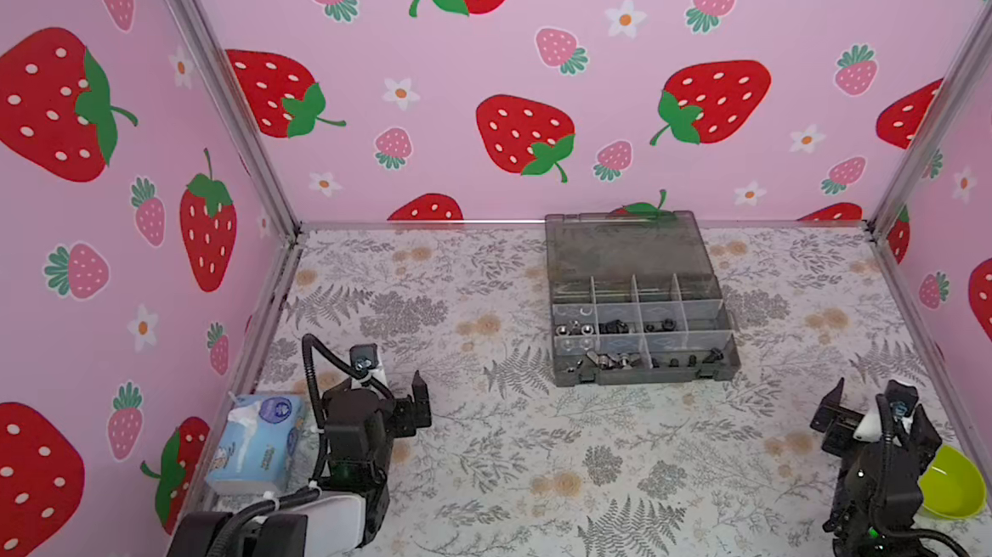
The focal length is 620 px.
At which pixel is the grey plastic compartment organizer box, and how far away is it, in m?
(638, 297), 1.152 m
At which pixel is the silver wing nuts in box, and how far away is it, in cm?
(608, 360), 102.3 cm
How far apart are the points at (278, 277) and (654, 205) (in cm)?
75.4
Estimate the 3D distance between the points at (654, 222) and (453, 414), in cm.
56.6
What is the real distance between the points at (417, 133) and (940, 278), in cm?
95.8
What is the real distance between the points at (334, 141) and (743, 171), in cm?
75.6
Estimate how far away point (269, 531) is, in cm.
47.2
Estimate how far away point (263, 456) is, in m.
0.868
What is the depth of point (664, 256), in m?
1.184
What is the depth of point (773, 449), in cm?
93.7
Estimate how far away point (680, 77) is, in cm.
103.6
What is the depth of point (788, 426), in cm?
96.1
